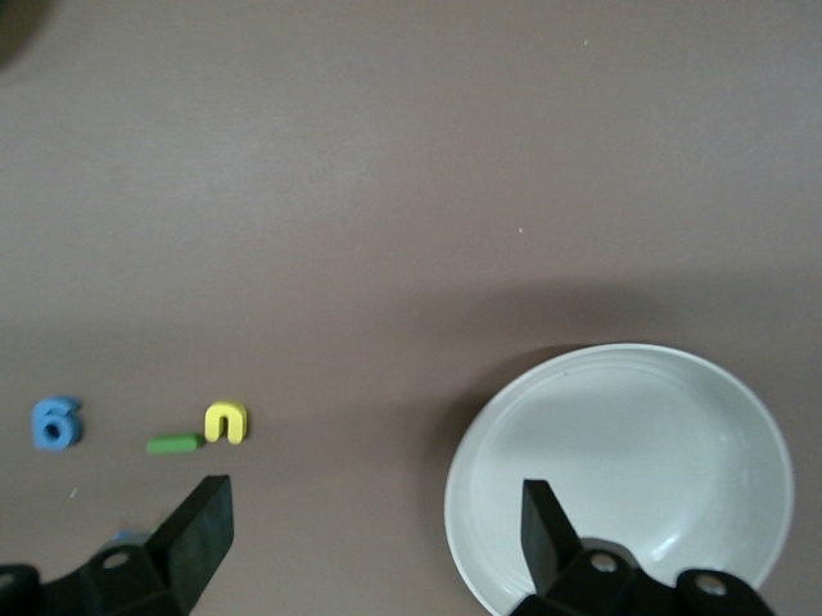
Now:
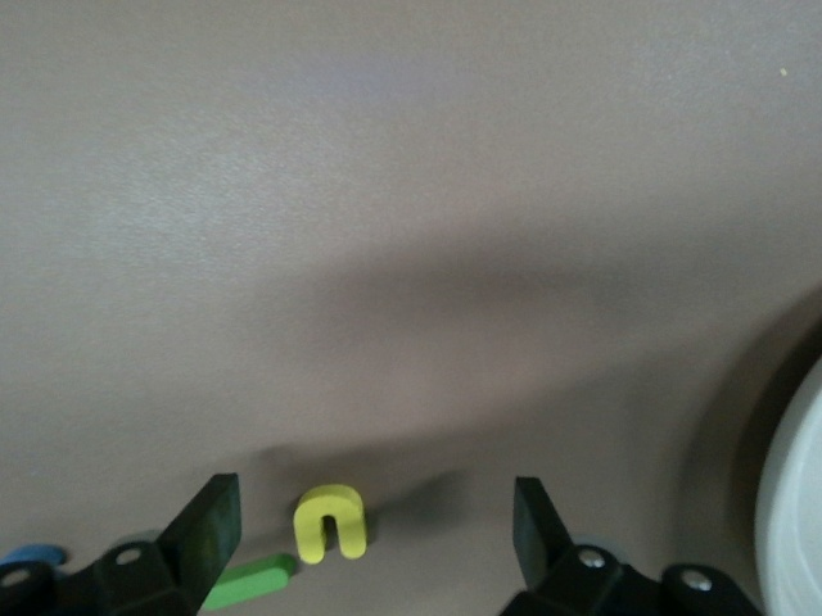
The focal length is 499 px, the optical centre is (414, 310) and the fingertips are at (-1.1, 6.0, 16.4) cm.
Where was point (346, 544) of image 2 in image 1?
[231, 435]
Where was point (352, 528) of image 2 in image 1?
[236, 426]
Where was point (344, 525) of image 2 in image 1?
[232, 424]
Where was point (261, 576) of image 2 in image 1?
[181, 442]
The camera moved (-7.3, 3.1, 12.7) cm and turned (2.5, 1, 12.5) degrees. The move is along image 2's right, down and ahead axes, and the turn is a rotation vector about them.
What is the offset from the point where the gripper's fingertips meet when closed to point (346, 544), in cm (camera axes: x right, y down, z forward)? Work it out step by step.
Same point in image 1: (231, 435)
Lens distortion: small
Corrected for the turn = (231, 435) rotated by (-2.5, -1, -12.5) degrees = (253, 498)
Disparity in x = 253 - 346 = -93 px
Pixels from centre = 253 - 414 = -161 px
Depth = (focal length × move right - pixels from centre × move ahead) / disparity = (499 × (-7.3) - (-161) × 12.7) / (-93) = (-3642.7 - (-2044.7)) / (-93) = -1598 / (-93) = 17.2 cm
Right of the camera = (x - centre x) × depth / focal length = (346 - 414) × 17.2 / 499 = -2.3 cm
Down from the camera = (y - centre y) × depth / focal length = (544 - 310) × 17.2 / 499 = 8.1 cm
Offset = (right, down, depth) - fingertips = (-2.3, 8.1, 17.2) - (-1.1, 6.0, 16.4) = (-1.2, 2.1, 0.8) cm
Between the fingers? no
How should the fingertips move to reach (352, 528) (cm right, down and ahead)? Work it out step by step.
Same point in image 1: (236, 426)
Lens distortion: small
Corrected for the turn = (236, 426) rotated by (-2.5, -1, -12.5) degrees = (256, 487)
Disparity in x = 256 - 352 = -96 px
Pixels from centre = 256 - 414 = -158 px
Depth = (focal length × move right - pixels from centre × move ahead) / disparity = (499 × (-7.3) - (-158) × 12.7) / (-96) = (-3642.7 - (-2006.6)) / (-96) = -1636.1 / (-96) = 17.0 cm
Right of the camera = (x - centre x) × depth / focal length = (352 - 414) × 17.0 / 499 = -2.1 cm
Down from the camera = (y - centre y) × depth / focal length = (528 - 310) × 17.0 / 499 = 7.4 cm
Offset = (right, down, depth) - fingertips = (-2.1, 7.4, 17.0) - (-1.1, 6.0, 16.4) = (-1.0, 1.4, 0.6) cm
Between the fingers? maybe
